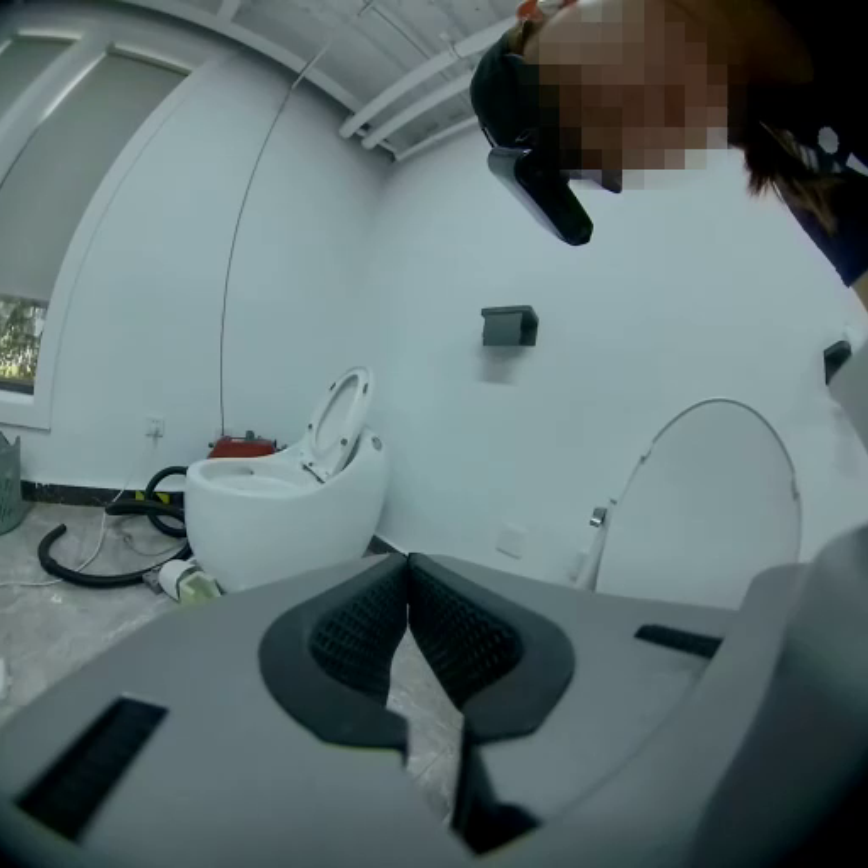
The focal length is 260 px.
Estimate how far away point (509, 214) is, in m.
0.940
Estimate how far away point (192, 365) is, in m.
1.077
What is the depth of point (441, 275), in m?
1.163
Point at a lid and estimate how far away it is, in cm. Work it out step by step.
Location: (336, 411)
Edges: (315, 474), (359, 368)
Apparent span = sqrt((359 - 315)**2 + (474 - 368)**2) = 115 px
True span ~ 43.7 cm
Depth = focal length * true span / apparent span = 260 * 43.7 / 115 = 98.8 cm
